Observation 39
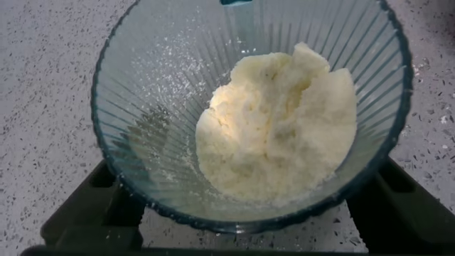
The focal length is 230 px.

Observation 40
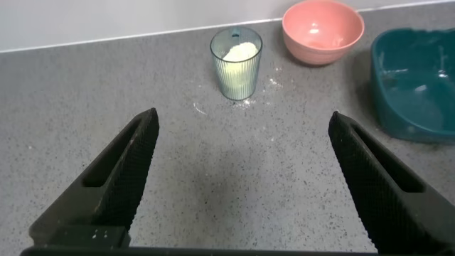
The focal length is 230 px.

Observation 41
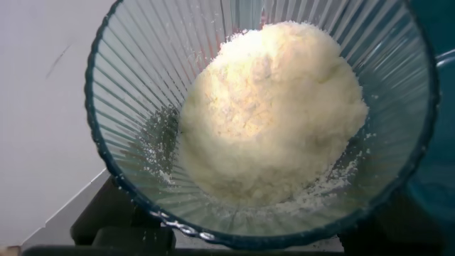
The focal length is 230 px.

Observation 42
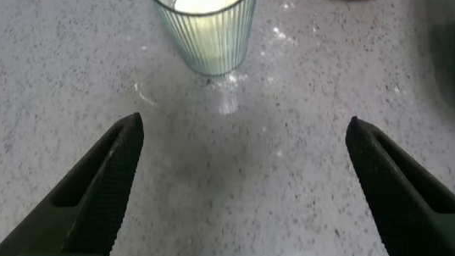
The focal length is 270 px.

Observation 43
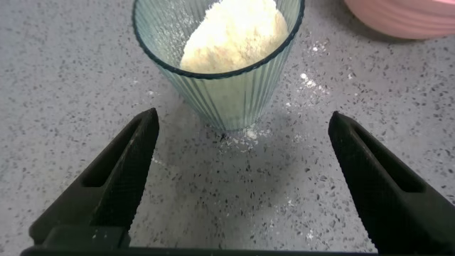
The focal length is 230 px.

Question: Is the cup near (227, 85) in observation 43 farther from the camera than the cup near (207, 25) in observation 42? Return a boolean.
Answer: false

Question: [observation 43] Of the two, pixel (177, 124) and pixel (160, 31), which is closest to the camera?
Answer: pixel (160, 31)

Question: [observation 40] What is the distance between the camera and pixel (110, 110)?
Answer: 46.0 centimeters

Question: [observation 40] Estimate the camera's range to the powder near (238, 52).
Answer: 40.0 centimeters

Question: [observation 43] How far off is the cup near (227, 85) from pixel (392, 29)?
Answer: 16.6 centimeters

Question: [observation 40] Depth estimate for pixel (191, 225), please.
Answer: 33.8 centimeters

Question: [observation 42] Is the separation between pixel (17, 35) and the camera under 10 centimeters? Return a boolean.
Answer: false

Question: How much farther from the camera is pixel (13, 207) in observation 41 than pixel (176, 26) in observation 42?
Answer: 46.0 centimeters

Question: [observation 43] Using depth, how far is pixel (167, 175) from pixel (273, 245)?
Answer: 10.1 centimeters

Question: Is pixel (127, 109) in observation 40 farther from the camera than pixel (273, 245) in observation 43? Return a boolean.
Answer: true

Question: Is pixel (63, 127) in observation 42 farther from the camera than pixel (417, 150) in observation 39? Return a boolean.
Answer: true

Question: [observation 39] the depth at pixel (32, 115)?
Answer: 20.9 centimeters

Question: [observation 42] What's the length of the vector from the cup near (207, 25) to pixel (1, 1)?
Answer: 30.4 centimeters

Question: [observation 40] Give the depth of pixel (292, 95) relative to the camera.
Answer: 44.0 centimeters

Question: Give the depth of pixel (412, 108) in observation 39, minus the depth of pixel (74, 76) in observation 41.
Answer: -23.7 centimeters

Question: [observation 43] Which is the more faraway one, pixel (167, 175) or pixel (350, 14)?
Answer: pixel (350, 14)

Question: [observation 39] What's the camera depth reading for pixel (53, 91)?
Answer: 21.4 centimeters

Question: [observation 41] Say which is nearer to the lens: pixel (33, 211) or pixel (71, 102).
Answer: pixel (71, 102)

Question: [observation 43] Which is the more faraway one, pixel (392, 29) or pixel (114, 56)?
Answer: pixel (114, 56)

